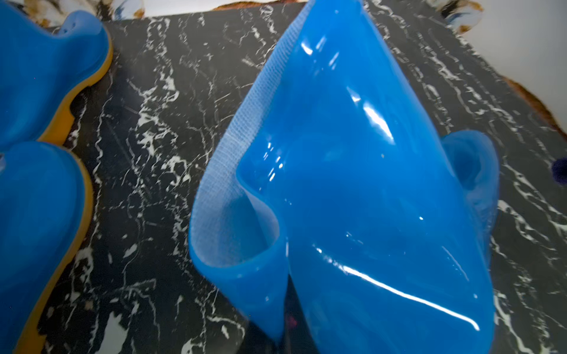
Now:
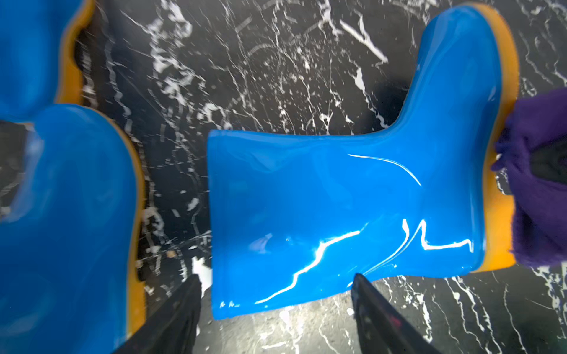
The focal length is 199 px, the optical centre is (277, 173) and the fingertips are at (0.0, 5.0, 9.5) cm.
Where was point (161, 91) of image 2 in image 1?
[137, 141]
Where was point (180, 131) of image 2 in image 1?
[142, 177]
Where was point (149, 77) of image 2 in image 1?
[130, 129]
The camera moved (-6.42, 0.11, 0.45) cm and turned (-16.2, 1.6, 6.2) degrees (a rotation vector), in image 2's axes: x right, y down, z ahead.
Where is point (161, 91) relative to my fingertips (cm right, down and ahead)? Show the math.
Match in image 1: (137, 141)
Lens distortion: small
With the camera's turn undone = (137, 141) rotated by (16.2, -1.6, -6.2) degrees = (110, 96)
Parallax in x = 110 - 161 = -51 px
Pixels from centre = 110 - 277 = -167 px
Depth = (focal length × move right - pixels from centre × move ahead) / parallax = (199 × (-6.42) - (-167) × 0.45) / (-51) = (-1277.58 - (-75.15)) / (-51) = -1202.43 / (-51) = 23.6 cm
Right of the camera ≈ -13.8 cm
Down from the camera ≈ -9.1 cm
Offset = (right, down, depth) - fingertips = (-13.8, -9.1, 23.6) - (0.0, 5.0, 9.5) = (-13.8, -14.1, 14.1) cm
Would the fingertips close on that exact spot? no
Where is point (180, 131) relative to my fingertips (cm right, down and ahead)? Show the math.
Match in image 1: (142, 177)
Lens distortion: small
With the camera's turn undone = (142, 177) rotated by (16.2, -1.6, -6.2) degrees = (128, 135)
Parallax in x = 128 - 180 = -52 px
Pixels from centre = 128 - 277 = -149 px
Depth = (focal length × move right - pixels from centre × move ahead) / parallax = (199 × (-6.42) - (-149) × 0.45) / (-52) = (-1277.58 - (-67.05)) / (-52) = -1210.53 / (-52) = 23.3 cm
Right of the camera ≈ -11.3 cm
Down from the camera ≈ -4.6 cm
Offset = (right, down, depth) - fingertips = (-11.3, -4.6, 23.3) - (0.0, 5.0, 9.5) = (-11.3, -9.6, 13.8) cm
Would the fingertips close on that exact spot? no
